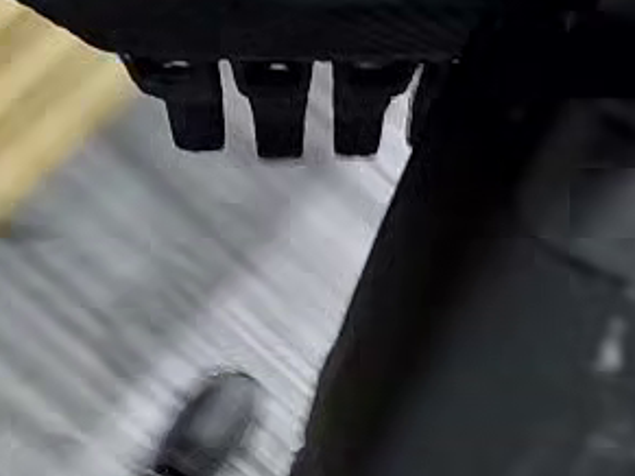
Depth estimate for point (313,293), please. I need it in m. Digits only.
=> 0.702
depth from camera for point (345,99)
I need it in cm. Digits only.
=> 13.8
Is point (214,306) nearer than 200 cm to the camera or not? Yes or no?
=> Yes
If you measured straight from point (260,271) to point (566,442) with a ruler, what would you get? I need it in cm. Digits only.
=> 63.3
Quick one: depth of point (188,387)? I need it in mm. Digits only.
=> 658
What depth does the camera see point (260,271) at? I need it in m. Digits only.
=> 0.693
